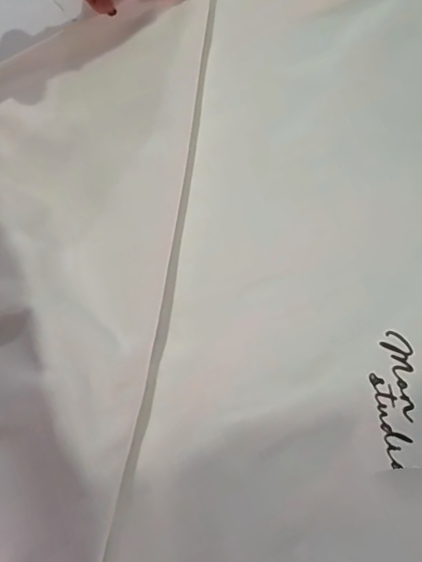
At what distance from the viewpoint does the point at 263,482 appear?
352mm

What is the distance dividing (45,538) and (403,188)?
0.334m

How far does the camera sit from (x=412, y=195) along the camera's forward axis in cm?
36.3

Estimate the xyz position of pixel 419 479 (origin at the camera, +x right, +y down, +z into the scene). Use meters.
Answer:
(0.138, 0.128, 0.357)

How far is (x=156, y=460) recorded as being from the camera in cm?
34.3

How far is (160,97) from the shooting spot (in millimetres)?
346

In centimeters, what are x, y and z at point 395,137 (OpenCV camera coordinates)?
(14.1, -11.3, 36.6)

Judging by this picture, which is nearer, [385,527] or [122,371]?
[122,371]

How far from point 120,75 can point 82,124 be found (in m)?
0.047

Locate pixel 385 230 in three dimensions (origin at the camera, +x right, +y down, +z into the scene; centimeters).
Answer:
(12.7, -4.0, 36.0)

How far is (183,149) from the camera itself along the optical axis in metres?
0.347

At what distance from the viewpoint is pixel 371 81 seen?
36.7 centimetres

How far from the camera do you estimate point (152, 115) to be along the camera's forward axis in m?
0.346

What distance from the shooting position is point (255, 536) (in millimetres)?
350

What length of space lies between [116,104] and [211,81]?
0.076m

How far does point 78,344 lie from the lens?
30.9 centimetres

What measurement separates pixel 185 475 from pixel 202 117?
251 mm

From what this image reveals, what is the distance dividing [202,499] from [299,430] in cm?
7.9

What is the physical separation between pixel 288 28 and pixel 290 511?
0.353 m

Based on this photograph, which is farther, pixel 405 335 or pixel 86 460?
pixel 405 335
